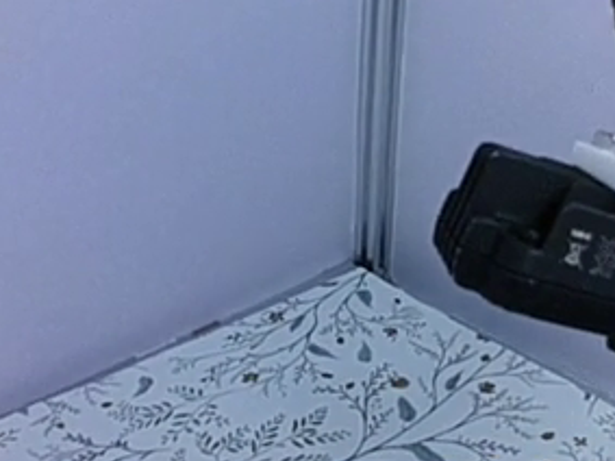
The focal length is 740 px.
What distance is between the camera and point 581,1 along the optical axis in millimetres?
551

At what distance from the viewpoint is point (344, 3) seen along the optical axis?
0.69 metres

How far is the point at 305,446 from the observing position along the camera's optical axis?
555 millimetres

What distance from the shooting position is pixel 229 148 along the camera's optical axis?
66.2 cm

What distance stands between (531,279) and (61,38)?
482 mm

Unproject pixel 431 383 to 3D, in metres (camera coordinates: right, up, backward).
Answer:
(0.103, -0.131, -0.618)

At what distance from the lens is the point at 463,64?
668 mm

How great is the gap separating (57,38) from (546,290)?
483 millimetres

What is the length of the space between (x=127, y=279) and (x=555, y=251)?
55.9cm

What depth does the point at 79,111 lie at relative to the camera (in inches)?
21.73

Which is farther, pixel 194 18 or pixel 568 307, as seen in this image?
pixel 194 18

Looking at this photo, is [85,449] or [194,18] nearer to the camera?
[85,449]

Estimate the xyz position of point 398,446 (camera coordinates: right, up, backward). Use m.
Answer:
(0.066, -0.167, -0.552)

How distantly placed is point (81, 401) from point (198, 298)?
0.510 ft

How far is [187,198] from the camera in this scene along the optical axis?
0.65 meters

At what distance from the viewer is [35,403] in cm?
59.1

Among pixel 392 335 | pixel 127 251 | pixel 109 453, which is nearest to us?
pixel 109 453

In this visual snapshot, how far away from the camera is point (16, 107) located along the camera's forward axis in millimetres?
516

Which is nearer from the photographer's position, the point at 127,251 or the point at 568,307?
the point at 568,307

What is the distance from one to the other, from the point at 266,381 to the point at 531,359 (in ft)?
0.78

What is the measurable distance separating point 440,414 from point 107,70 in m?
0.38

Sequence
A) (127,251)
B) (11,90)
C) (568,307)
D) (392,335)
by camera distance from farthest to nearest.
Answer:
(392,335)
(127,251)
(11,90)
(568,307)

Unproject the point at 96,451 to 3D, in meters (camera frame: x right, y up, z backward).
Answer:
(-0.166, -0.170, -0.546)
